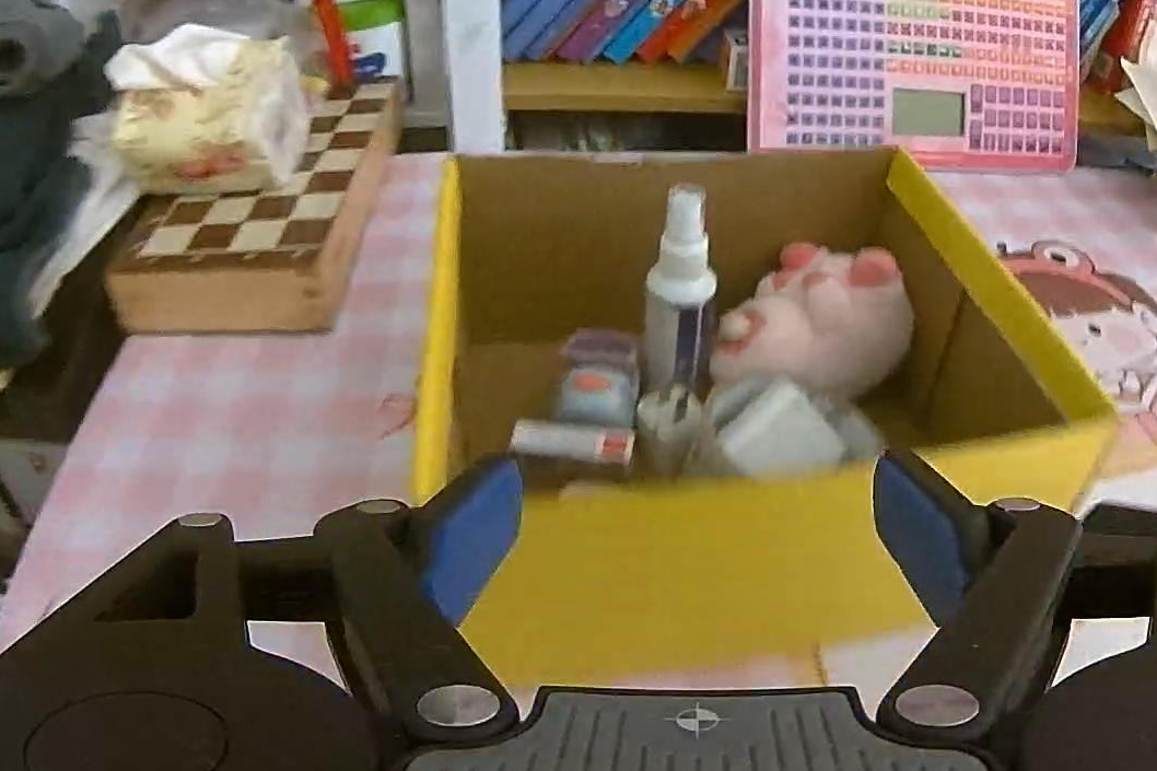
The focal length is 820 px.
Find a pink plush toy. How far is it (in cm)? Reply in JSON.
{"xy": [829, 322], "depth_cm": 38.7}
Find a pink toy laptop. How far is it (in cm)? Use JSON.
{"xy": [920, 35], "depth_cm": 65.9}
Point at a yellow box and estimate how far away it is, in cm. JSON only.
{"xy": [646, 577], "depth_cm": 25.0}
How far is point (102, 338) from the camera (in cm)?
40.2
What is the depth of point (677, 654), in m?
0.29
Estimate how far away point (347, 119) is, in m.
0.57
